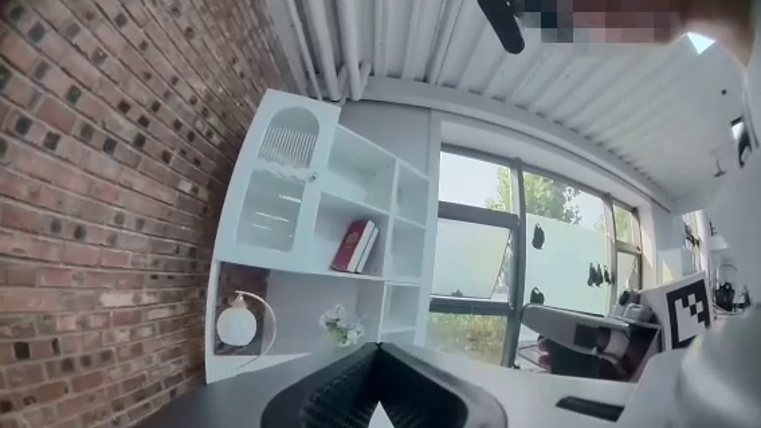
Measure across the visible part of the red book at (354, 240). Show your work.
True size ≈ 26.1 cm
Edge pixels: (340, 270), (364, 222)
Apparent size = √((364 - 340)² + (270 - 222)²) = 54 px
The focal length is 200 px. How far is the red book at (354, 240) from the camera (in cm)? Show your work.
Distance from the camera = focal length × true size / apparent size = 200 × 26.1 / 54 = 96.7 cm
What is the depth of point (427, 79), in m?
1.494
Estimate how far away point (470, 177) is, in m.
1.930
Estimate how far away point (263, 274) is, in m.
1.254
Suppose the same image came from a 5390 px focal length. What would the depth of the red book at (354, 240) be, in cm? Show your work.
Distance from the camera = focal length × true size / apparent size = 5390 × 26.1 / 54 = 2605.2 cm
